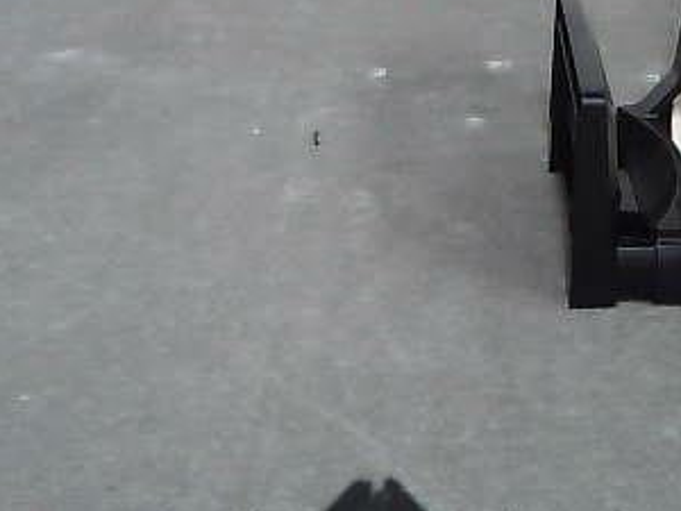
[request] Estimate the real-world distance between point [250, 141] and point [14, 307].
a. 26.2 centimeters
b. 15.0 centimeters
[reply] b. 15.0 centimeters
[request] What distance is point [250, 141] from the camera at?
a. 73.9 centimeters
b. 48.9 centimeters
[reply] b. 48.9 centimeters
[request] does point [559, 419] sit closer to the lens than point [557, 294] does
a. No
b. Yes
[reply] b. Yes
[request] How much is the distance from point [44, 144] to point [348, 455]?
a. 27.0 centimeters
b. 44.5 centimeters
[reply] a. 27.0 centimeters
